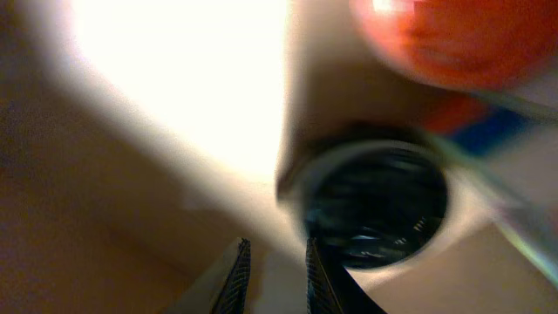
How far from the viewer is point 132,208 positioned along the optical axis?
12.5 cm

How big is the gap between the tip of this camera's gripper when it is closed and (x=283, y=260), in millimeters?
44

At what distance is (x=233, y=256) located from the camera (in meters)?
0.087

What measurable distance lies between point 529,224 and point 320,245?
0.104m

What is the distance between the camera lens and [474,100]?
92mm

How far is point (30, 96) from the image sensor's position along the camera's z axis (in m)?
0.104

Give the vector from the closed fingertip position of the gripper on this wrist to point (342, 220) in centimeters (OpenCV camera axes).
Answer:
(2.3, -1.2, 0.4)

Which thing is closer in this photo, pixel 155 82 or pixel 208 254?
pixel 155 82

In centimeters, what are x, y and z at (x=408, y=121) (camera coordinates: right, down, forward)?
(4.7, -1.2, 10.0)

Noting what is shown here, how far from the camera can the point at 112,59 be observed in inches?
3.79

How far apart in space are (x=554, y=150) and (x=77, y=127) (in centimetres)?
18.3

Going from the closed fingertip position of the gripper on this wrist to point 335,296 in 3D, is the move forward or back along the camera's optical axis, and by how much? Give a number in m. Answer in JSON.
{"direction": "back", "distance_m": 0.035}

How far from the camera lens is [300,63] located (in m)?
0.095

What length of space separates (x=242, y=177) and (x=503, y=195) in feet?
0.349

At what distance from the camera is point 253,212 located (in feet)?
0.406

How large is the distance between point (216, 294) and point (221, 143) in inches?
2.29

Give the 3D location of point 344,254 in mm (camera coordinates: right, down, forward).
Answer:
(25, 35, 101)

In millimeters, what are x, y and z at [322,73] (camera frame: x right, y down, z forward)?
(16, -28, 96)

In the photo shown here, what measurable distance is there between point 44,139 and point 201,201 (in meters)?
0.066

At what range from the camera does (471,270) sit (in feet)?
0.449

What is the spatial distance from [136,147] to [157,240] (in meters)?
0.047

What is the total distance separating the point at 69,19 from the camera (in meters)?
0.091

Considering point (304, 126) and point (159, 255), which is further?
point (159, 255)

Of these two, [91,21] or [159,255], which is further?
[159,255]

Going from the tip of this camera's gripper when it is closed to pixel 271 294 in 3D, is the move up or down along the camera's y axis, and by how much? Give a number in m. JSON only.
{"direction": "down", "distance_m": 0.038}
